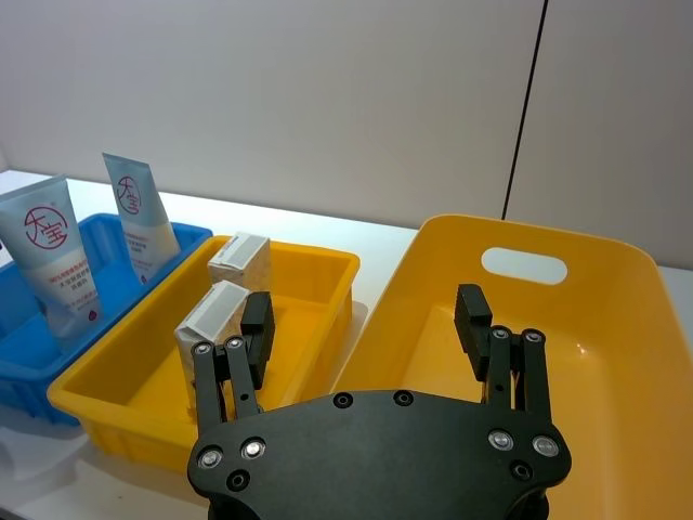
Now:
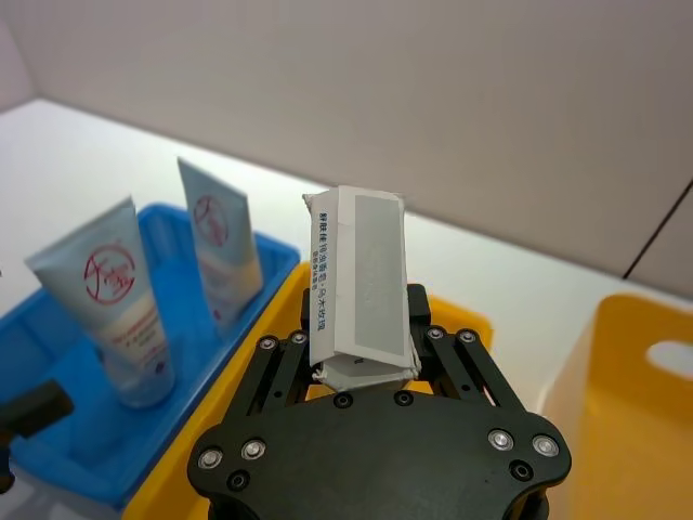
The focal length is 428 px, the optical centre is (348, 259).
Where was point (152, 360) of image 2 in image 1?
[84, 305]
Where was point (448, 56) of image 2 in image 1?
[322, 83]
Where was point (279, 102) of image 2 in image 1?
[206, 140]
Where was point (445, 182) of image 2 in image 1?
[343, 184]
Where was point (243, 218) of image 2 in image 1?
[150, 184]
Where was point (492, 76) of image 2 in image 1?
[355, 92]
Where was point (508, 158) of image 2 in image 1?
[383, 155]
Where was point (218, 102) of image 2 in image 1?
[157, 148]
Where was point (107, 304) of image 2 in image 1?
[43, 249]
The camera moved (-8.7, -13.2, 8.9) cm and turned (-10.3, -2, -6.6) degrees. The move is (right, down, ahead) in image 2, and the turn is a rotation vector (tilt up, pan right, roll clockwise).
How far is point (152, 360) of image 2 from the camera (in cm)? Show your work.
Match in image 1: (84, 305)
Lens distortion: small
Corrected for the turn = (84, 305) rotated by (10.3, 2, 6.6) degrees = (104, 199)
Disparity in y = 199 - 360 = -161 px
Pixels from centre = 199 - 259 = -60 px
Depth = (focal length × move down - pixels from centre × move ahead) / disparity = (428 × (-13.2) - (-60) × 8.9) / (-161) = (-5649.6 - (-534)) / (-161) = -5115.6 / (-161) = 31.8 cm
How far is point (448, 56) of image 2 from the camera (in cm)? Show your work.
Match in image 1: (322, 83)
Lens distortion: small
Corrected for the turn = (322, 83) rotated by (10.3, 2, 6.6) degrees = (362, -16)
Disparity in x = 362 - 448 = -86 px
Pixels from centre = 362 - 348 = 14 px
Depth = (focal length × move right - pixels from centre × move ahead) / disparity = (428 × (-8.7) - 14 × 8.9) / (-86) = (-3723.6 - 124.6) / (-86) = -3848.2 / (-86) = 44.7 cm
